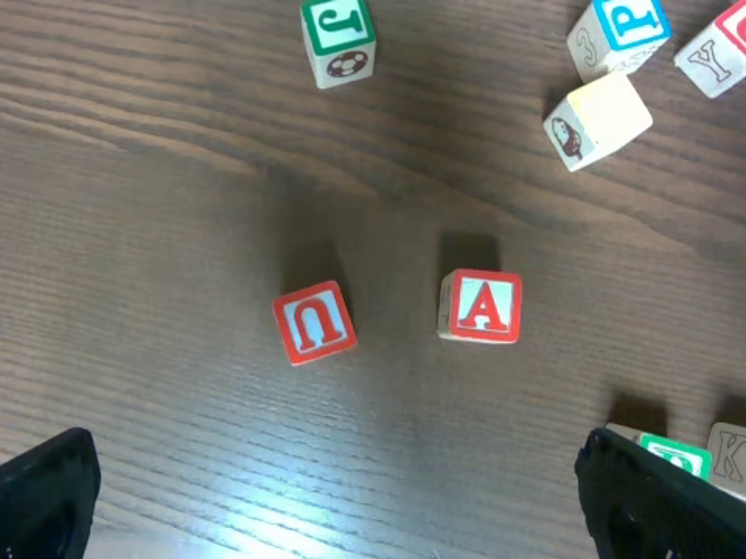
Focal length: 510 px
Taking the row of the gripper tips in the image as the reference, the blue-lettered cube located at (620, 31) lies above it.
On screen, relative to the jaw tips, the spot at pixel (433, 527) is lower.
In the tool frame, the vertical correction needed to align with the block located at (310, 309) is 0.04 m down.
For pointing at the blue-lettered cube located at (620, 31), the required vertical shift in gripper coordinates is up.
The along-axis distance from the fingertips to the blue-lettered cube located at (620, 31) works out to 0.19 m.
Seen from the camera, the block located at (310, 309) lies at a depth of 0.22 m.
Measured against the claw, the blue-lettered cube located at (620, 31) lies right.
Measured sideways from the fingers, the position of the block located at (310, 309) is 0.01 m to the left.
